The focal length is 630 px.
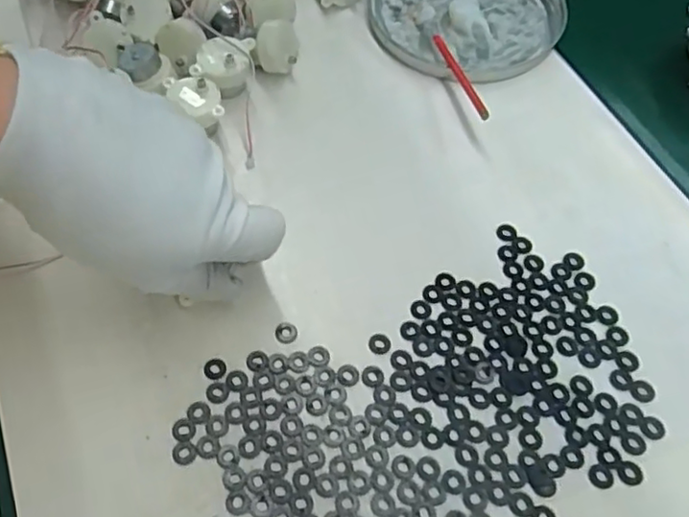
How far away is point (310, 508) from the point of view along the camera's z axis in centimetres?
27.4

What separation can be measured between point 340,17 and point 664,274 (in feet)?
0.86

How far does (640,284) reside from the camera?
1.124 ft

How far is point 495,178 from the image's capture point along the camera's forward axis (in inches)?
14.91

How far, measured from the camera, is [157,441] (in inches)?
11.03

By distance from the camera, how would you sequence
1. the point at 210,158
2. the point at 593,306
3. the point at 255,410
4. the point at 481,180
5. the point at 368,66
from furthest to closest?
the point at 368,66, the point at 481,180, the point at 593,306, the point at 255,410, the point at 210,158

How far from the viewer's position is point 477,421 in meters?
0.30

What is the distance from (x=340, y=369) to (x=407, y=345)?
0.04m

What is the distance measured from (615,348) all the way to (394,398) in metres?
0.11

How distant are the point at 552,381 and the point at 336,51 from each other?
248mm

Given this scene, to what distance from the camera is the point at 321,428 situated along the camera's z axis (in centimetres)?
29.3

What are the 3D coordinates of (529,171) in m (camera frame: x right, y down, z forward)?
(0.106, -0.051, 0.381)

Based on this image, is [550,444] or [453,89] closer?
[550,444]

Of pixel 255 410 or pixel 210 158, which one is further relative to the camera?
pixel 255 410

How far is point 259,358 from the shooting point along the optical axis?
30.7 centimetres

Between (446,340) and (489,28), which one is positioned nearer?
(446,340)

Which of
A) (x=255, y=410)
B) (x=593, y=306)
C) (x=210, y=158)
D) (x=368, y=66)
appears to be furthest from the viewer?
(x=368, y=66)

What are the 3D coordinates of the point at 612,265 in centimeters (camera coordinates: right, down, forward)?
(14.0, 0.3, 34.7)

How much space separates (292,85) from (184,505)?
0.842 ft

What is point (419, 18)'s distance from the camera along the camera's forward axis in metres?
0.43

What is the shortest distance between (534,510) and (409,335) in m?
0.09

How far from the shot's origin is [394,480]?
284 mm

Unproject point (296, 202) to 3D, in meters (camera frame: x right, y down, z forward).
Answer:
(-0.028, -0.031, 0.354)
